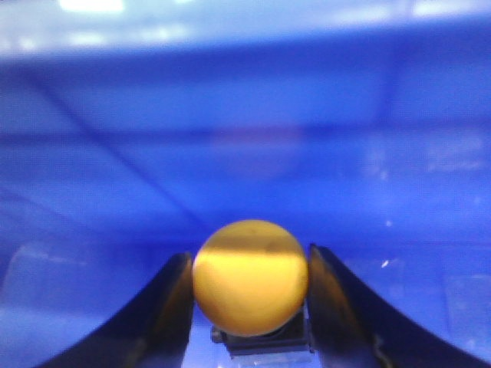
width of the yellow button near (249, 268)?
A. 4.8 cm B. 3.2 cm C. 2.1 cm D. 1.4 cm
B.
Find the depth of the yellow button near (249, 268).
A. 38.9 cm B. 10.5 cm C. 20.2 cm D. 74.9 cm
B.
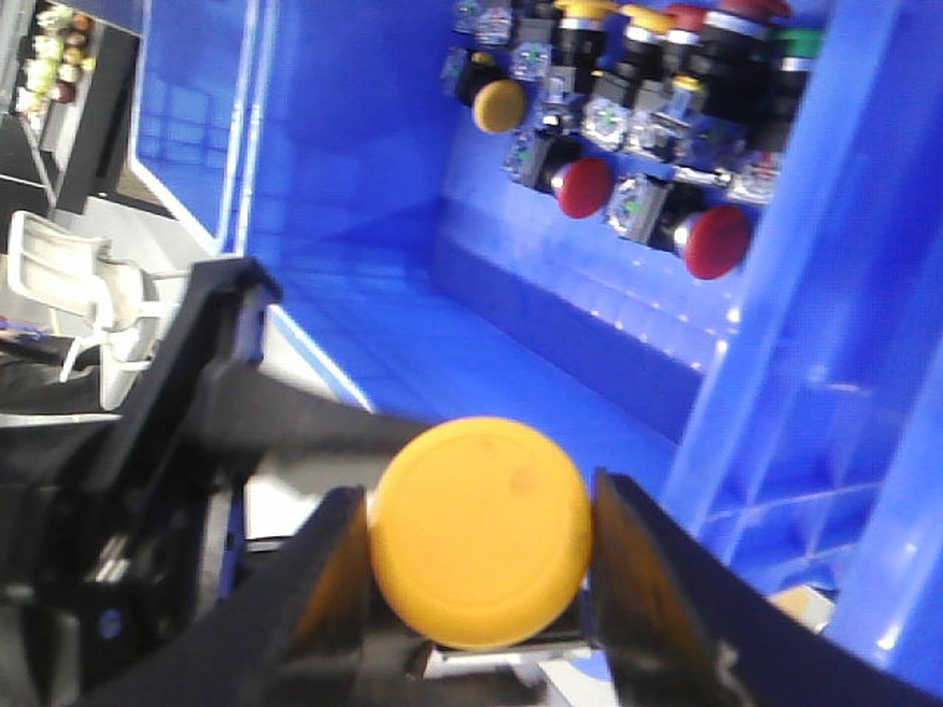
Find the depth of the glossy red domed push button near (715, 249).
A. 69.3 cm B. 19.5 cm C. 130.6 cm D. 36.7 cm
D.
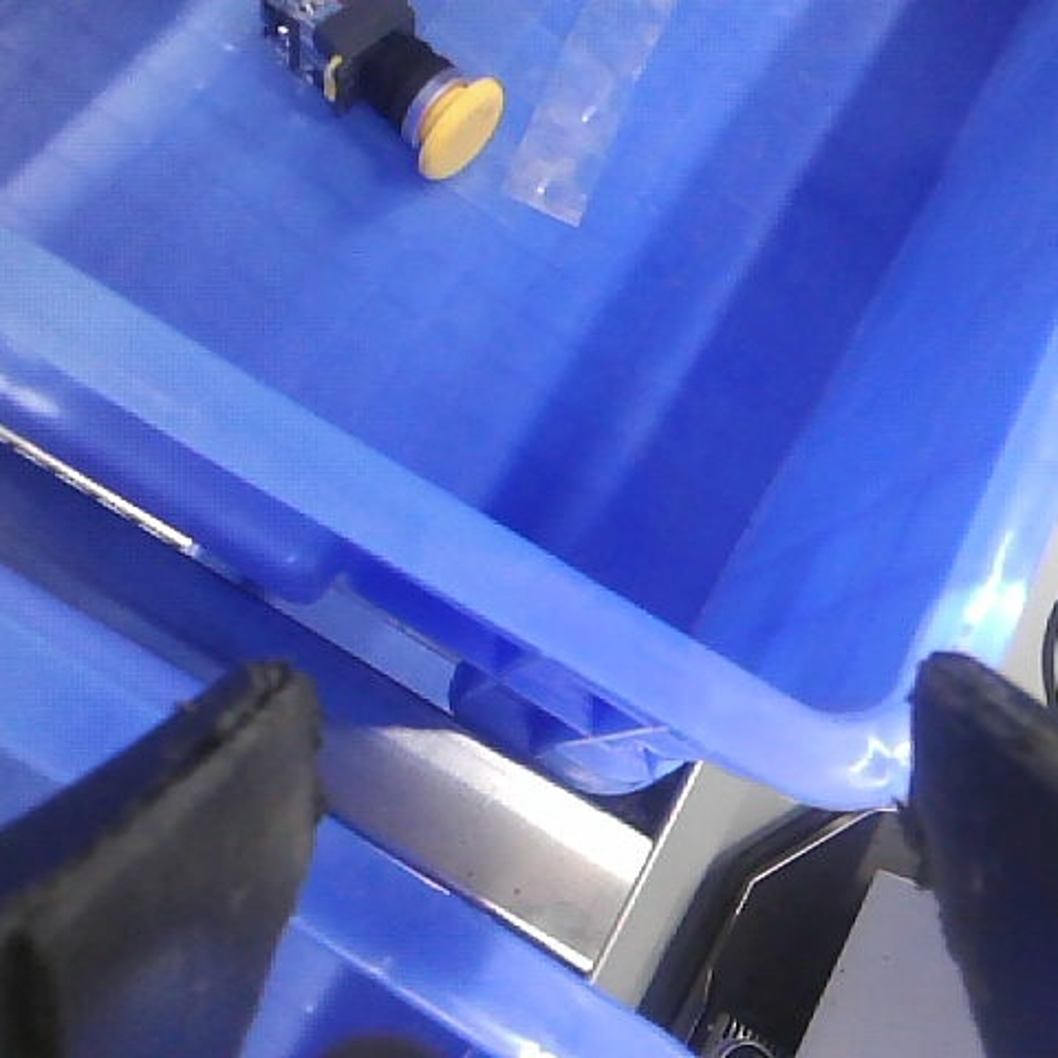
Find the depth of the blue crate near (684, 461).
A. 34.7 cm B. 7.7 cm C. 16.4 cm
A.
